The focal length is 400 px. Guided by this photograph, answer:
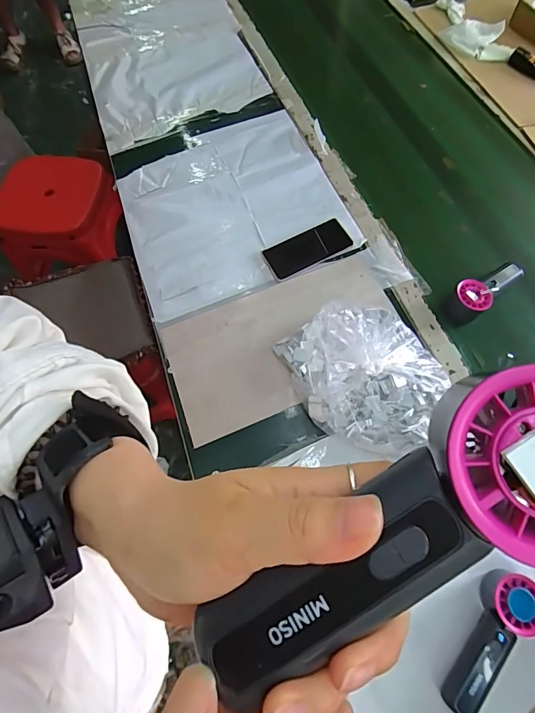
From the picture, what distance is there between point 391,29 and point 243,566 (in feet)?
4.47

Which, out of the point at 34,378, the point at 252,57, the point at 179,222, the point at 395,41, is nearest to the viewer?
the point at 34,378

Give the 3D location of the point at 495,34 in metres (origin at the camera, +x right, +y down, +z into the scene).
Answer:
(0.583, -0.830, 0.877)

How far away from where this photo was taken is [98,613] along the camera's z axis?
33.9cm

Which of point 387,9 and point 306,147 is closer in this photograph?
point 306,147

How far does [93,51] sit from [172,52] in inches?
7.89

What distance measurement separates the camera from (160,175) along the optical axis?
2.583 feet

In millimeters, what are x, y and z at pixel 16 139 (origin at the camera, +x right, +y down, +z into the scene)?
(-853, -755, 1316)

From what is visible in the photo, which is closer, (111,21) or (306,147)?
(306,147)

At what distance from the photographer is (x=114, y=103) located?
84.8 centimetres

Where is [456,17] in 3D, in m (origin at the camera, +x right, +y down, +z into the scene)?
(0.531, -0.958, 0.962)

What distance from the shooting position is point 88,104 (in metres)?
1.80

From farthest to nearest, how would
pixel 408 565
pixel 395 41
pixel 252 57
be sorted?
pixel 395 41, pixel 252 57, pixel 408 565

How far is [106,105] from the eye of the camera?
0.85 m

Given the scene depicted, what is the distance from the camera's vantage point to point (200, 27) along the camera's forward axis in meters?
0.92

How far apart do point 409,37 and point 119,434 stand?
1.24m

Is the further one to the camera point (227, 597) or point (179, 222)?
point (179, 222)

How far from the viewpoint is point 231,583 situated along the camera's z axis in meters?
0.15

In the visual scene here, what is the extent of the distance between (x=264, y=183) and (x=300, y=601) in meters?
0.77

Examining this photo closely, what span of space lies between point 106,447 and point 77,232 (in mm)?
999

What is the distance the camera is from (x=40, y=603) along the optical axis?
20.4 centimetres

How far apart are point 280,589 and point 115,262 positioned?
3.218 ft

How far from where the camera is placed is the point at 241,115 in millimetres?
829
